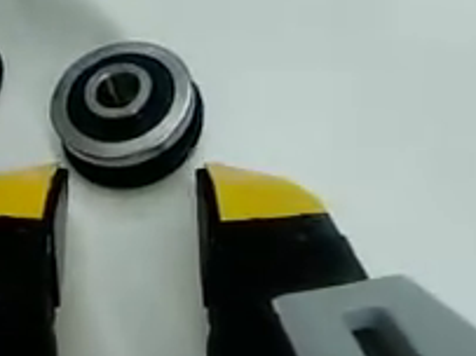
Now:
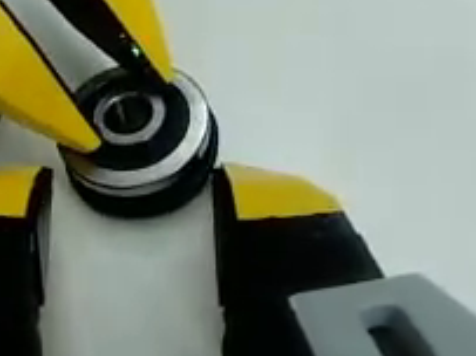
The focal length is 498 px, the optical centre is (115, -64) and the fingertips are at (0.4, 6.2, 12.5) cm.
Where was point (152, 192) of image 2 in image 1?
[137, 163]
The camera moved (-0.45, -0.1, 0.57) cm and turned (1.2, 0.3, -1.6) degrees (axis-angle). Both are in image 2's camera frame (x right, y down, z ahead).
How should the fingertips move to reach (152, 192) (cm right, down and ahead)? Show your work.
Same point in image 1: (137, 163)
Lens distortion: too large to triangulate
Depth by eye ~ 11.2 cm
Right of the camera ~ 0.9 cm
Down from the camera ~ 6.4 cm
From the fingertips = (right, down, depth) - fingertips = (0.9, 6.4, 11.2) - (0.4, 6.2, 12.5) = (0.5, 0.2, -1.3) cm
If I closed now, would that point be between the fingertips? yes
